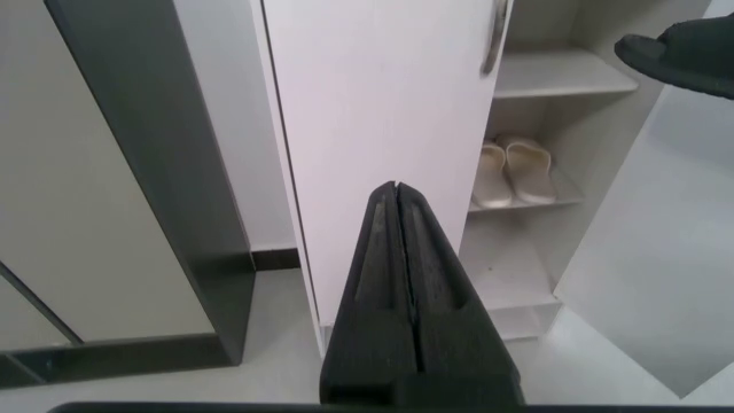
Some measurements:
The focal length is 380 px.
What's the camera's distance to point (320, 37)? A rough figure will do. 36 cm.
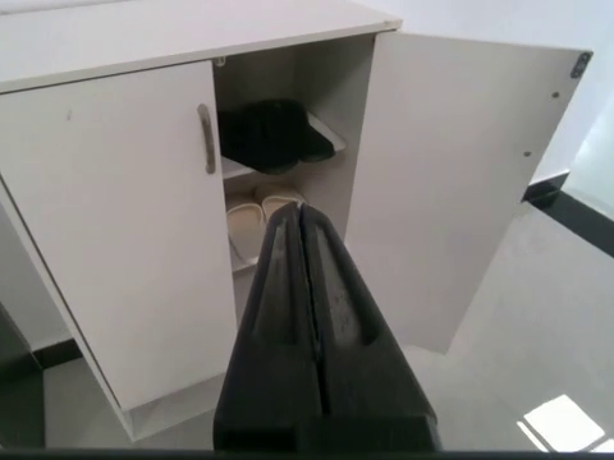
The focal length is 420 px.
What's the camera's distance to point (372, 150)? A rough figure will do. 64 cm.
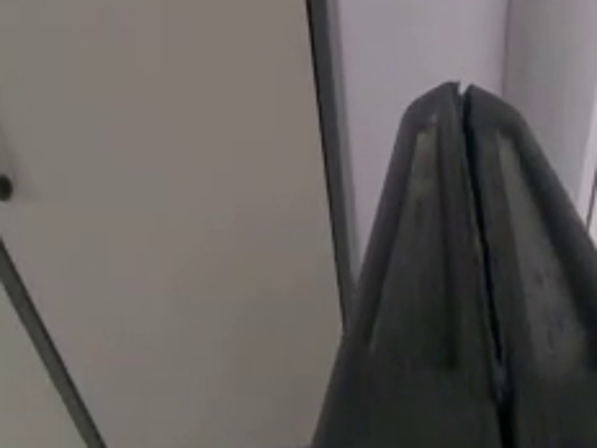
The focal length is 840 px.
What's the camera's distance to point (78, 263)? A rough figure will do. 64 cm.
